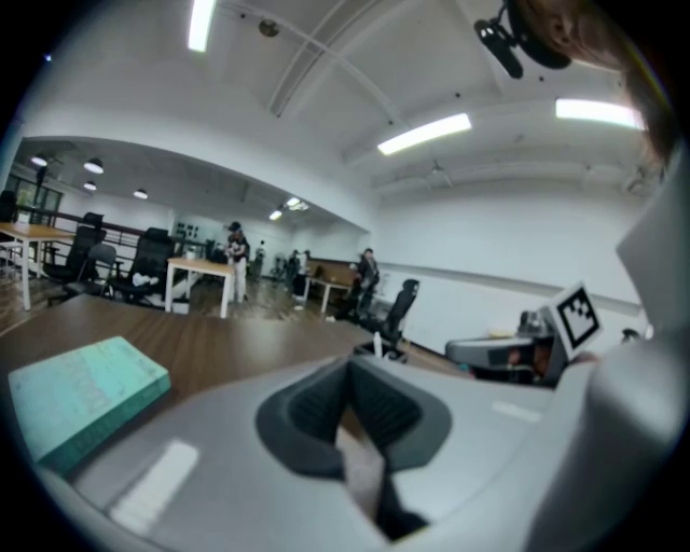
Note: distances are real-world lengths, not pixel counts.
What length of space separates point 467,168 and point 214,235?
7142 millimetres

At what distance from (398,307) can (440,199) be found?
7.597ft

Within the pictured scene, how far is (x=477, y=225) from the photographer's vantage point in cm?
216.0

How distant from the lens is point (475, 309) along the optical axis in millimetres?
2065

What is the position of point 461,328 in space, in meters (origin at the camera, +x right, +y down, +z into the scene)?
(1.801, 0.848, 2.169)

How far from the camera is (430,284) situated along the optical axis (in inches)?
106.56

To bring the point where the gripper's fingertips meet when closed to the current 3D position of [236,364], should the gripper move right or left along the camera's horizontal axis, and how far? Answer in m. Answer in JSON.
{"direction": "left", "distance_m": 0.257}

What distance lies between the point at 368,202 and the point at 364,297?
7.214 ft

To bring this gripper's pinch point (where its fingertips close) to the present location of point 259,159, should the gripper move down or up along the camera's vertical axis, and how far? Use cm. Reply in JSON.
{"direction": "up", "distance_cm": 184.5}

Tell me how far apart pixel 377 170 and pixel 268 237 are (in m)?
4.416

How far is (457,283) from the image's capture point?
235.4cm

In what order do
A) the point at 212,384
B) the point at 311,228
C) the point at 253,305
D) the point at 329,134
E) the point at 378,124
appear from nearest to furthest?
the point at 212,384
the point at 378,124
the point at 329,134
the point at 253,305
the point at 311,228

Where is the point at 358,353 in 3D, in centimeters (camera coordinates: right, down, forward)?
(2.3, 15.5, 30.0)

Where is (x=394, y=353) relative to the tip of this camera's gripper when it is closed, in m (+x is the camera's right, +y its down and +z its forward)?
(0.092, 0.114, 0.207)

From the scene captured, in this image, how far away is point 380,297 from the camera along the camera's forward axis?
10.084 ft

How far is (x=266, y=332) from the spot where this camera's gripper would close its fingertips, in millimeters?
516

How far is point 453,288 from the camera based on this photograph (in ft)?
7.867

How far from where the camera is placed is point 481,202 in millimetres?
2111

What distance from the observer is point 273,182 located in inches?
88.30

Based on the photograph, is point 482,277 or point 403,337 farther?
point 403,337

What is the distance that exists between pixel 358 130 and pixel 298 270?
377.3 centimetres

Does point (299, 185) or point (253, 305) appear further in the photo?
point (253, 305)

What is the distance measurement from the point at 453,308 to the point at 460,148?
2603mm

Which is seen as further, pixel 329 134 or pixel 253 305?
pixel 253 305

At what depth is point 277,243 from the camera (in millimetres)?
5763

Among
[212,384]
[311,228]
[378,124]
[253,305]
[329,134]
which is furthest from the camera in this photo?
[311,228]

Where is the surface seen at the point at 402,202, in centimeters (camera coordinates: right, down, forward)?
(123.9, -161.2, 333.9)
